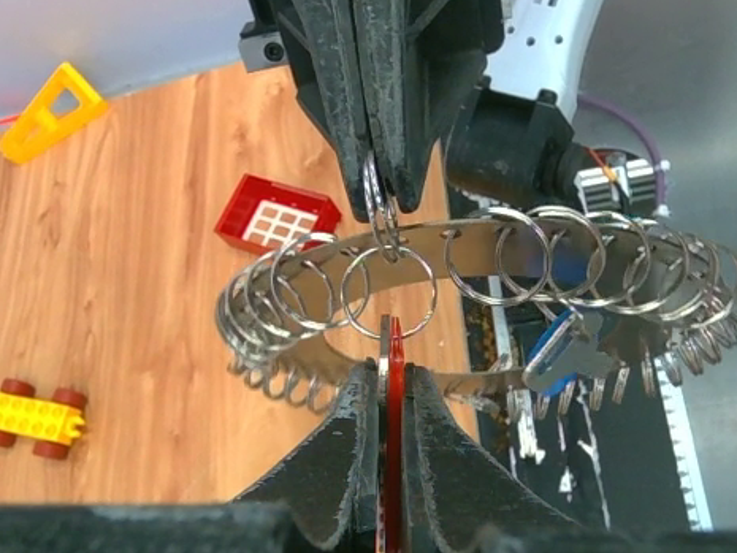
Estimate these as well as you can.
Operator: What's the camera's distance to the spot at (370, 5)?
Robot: Approximately 14.0 centimeters.
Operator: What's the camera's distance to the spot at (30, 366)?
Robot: Approximately 68.2 centimeters.
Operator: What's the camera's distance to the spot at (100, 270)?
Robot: Approximately 70.5 centimeters.
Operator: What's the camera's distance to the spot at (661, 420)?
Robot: Approximately 48.1 centimeters.
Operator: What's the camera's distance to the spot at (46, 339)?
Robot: Approximately 69.0 centimeters.
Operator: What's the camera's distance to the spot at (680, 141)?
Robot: Approximately 56.4 centimeters.
